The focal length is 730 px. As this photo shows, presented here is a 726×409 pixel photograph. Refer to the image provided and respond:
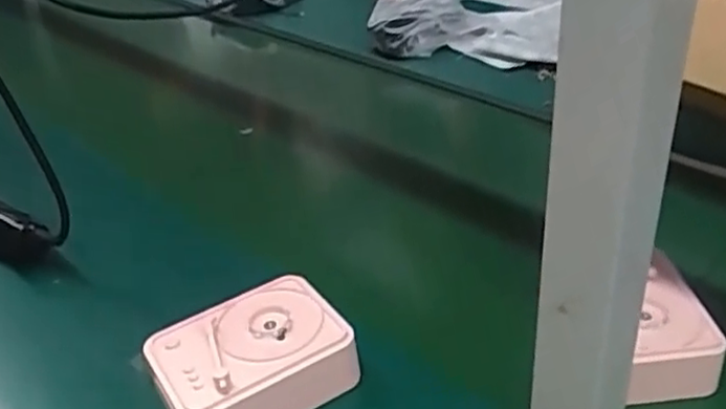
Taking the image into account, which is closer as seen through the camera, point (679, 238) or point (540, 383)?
point (540, 383)

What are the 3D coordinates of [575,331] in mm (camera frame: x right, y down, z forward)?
(105, 63, 355)

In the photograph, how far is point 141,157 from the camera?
1.175 m

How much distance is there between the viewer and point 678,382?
0.484 meters

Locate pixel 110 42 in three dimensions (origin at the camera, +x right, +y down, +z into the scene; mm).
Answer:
(-387, -248, 1139)

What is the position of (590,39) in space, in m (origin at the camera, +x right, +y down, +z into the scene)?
(0.088, -0.064, 0.279)

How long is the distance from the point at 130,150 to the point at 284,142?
1.410ft

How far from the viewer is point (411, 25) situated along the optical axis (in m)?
0.998

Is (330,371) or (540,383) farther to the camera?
(330,371)

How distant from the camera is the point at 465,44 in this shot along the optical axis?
105.4 cm

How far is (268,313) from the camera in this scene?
20.26 inches

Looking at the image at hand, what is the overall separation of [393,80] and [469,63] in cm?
10.8

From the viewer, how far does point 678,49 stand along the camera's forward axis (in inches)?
11.27

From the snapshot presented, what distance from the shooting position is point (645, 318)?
0.502 metres

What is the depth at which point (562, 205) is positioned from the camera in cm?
32.8

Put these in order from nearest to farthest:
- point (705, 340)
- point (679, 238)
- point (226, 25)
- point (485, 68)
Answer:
point (705, 340)
point (679, 238)
point (485, 68)
point (226, 25)

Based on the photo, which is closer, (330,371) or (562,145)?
(562,145)

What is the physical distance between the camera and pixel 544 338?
37.0 cm

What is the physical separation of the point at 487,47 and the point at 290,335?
26.71 inches

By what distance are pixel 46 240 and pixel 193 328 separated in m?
0.215

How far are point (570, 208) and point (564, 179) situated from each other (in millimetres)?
14

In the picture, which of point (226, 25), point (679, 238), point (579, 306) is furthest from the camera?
point (226, 25)

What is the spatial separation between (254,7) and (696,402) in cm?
84.2
